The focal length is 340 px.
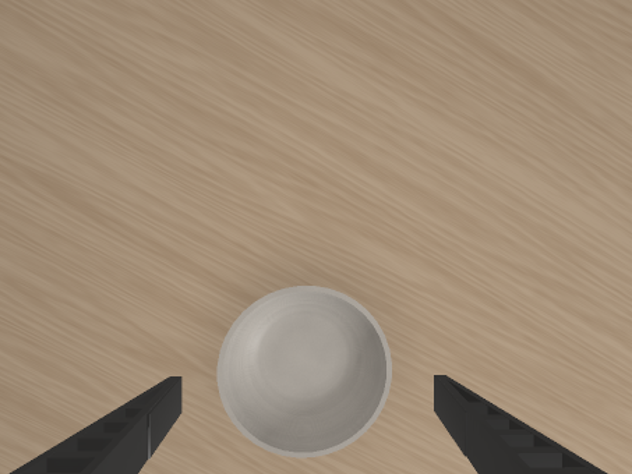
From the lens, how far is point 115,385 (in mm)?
207

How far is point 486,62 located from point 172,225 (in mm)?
218

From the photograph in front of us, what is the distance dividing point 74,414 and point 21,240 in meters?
0.11

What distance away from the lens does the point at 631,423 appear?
22.6 centimetres

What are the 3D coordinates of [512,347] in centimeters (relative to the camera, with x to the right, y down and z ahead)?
(12.8, 7.1, 21.8)

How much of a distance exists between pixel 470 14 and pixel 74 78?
24.2cm

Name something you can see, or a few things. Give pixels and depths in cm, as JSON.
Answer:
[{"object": "bowl", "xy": [304, 371], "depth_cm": 20.8}]

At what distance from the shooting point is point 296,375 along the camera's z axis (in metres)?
0.21

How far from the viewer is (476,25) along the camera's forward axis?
20.4 cm

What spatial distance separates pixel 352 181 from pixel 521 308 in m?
0.14

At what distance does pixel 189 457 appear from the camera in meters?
0.21

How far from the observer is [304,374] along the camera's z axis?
208mm

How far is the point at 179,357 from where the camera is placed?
20.8cm

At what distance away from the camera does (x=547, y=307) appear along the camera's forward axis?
8.57 inches

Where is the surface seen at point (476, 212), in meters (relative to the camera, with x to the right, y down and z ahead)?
(0.102, -0.016, 0.211)
